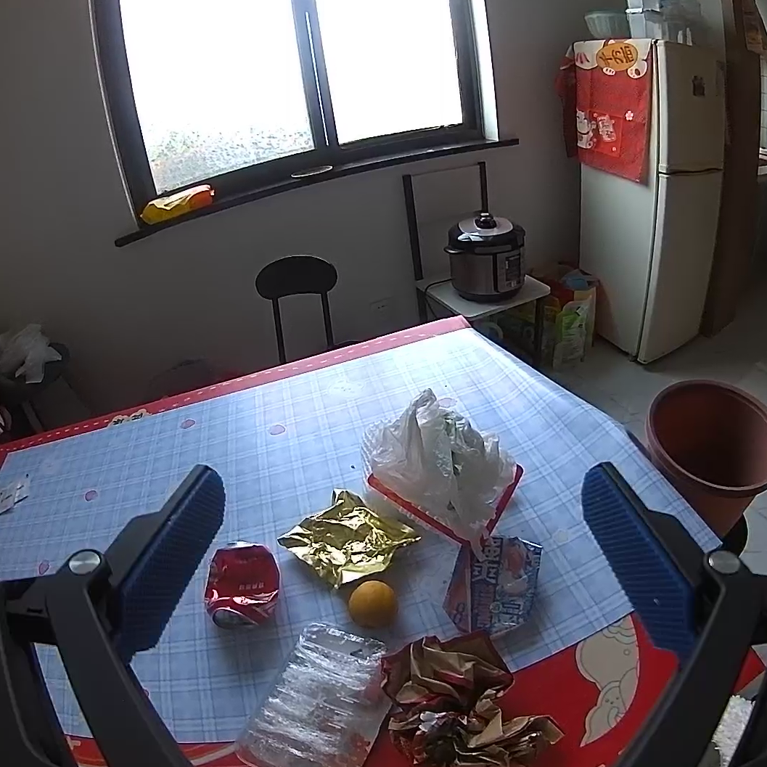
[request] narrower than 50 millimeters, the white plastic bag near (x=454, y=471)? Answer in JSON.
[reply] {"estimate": false}
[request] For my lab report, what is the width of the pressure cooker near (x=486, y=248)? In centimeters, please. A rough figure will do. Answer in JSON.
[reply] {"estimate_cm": 25}
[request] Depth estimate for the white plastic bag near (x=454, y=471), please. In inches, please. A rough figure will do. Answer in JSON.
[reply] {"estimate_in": 17}
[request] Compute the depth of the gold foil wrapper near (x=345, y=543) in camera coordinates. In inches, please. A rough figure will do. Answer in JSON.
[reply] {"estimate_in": 19}
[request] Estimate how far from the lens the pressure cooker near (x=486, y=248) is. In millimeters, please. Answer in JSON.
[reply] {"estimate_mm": 1426}
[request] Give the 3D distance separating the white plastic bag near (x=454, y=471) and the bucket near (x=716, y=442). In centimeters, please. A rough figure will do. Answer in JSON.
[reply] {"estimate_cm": 59}
